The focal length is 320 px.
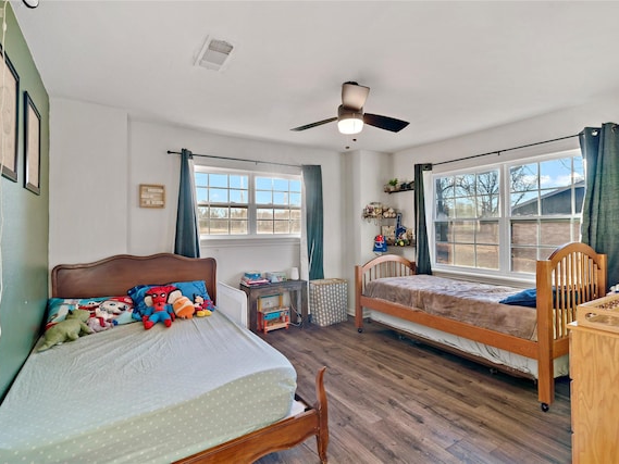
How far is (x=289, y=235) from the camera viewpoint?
4.50 metres

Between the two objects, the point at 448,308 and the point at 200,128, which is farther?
the point at 200,128

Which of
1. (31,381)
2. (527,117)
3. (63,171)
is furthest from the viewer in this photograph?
(527,117)

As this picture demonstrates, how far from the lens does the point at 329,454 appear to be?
6.09 feet

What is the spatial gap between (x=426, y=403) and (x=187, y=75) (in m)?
2.98

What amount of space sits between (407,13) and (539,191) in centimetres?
272

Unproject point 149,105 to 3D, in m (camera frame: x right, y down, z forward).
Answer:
(-1.47, -1.16, 2.95)

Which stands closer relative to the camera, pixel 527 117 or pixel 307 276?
pixel 527 117

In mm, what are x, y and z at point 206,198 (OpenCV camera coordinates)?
(-1246, -404, 3879)

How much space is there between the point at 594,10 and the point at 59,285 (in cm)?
417

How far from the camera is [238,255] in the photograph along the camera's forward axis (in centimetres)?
407

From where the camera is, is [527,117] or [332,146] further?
[332,146]

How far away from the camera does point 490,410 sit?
2.30 meters

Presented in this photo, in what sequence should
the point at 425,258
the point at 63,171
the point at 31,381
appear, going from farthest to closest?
the point at 425,258 > the point at 63,171 > the point at 31,381

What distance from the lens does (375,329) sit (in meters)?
4.12

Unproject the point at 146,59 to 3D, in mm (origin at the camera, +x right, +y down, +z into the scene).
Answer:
(-1084, -1146, 2135)

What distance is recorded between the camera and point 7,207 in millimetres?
1618

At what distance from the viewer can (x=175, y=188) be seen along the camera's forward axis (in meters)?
3.60

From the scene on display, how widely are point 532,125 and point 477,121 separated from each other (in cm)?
54

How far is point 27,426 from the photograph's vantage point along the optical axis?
1.27 metres

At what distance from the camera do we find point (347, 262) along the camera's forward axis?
193 inches

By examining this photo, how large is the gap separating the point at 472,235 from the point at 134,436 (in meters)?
3.97

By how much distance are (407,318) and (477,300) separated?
0.80m
